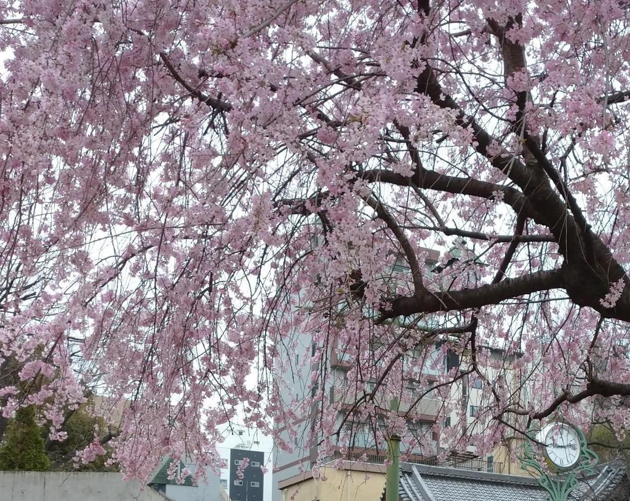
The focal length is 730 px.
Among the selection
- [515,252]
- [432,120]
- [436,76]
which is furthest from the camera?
[515,252]

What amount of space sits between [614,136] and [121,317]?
124 inches

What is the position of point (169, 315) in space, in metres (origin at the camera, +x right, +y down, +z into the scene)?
(-0.92, 0.41, 4.61)

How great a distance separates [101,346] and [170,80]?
199 centimetres

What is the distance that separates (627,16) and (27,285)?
3810mm

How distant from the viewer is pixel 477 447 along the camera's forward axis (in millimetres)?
7777

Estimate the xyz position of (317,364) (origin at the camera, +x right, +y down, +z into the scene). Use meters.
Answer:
(0.03, 1.09, 6.96)

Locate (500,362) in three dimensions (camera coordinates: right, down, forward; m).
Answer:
(1.74, 1.05, 6.84)

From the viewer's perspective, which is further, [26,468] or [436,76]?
[26,468]

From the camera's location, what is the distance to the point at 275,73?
299cm

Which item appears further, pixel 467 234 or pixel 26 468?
pixel 26 468

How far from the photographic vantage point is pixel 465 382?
6.85 m

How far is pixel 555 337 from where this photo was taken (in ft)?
18.7

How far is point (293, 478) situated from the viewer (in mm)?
16953

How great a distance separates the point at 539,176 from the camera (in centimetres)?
377

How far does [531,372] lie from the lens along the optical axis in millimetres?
5473

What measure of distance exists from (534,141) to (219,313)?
2614mm

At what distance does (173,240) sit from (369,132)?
7.14 ft

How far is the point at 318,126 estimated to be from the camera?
12.7 feet

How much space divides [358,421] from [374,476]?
1071cm

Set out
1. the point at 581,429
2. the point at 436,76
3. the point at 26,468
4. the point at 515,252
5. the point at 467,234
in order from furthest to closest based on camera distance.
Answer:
the point at 26,468
the point at 581,429
the point at 515,252
the point at 467,234
the point at 436,76

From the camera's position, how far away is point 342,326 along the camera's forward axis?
15.8 feet

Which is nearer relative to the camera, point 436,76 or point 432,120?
point 432,120
